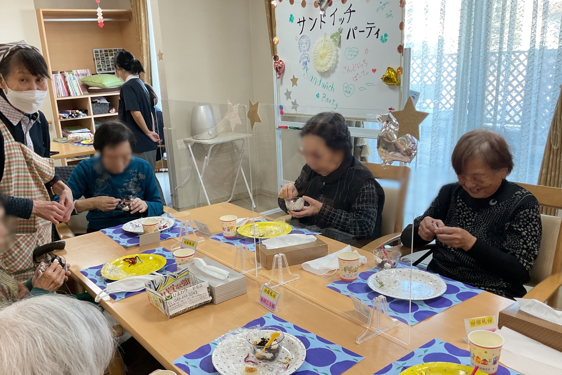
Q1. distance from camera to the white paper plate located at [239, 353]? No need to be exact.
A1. 1.3 m

